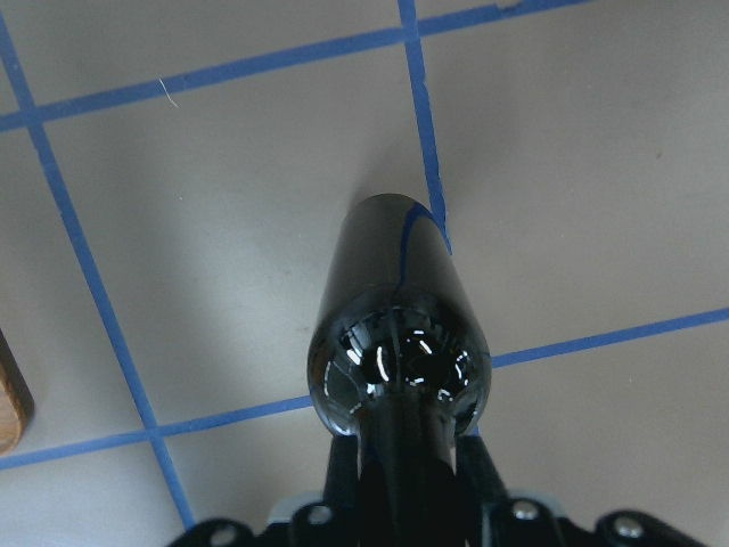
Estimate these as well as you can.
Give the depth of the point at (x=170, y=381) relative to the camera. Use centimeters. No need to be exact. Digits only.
39
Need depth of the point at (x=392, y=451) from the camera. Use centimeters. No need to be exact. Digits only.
14
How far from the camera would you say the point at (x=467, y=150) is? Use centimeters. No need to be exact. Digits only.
34
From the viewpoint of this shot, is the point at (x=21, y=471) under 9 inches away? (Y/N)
N
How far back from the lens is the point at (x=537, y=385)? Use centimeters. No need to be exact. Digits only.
40
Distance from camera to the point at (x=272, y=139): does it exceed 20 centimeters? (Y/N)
Y
